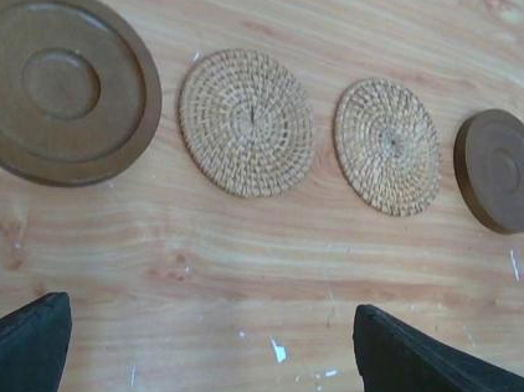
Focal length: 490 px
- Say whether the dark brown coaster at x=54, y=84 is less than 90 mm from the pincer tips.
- No
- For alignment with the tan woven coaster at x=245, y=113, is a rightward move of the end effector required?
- Yes
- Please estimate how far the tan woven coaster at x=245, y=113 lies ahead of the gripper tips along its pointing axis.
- 0.183 m
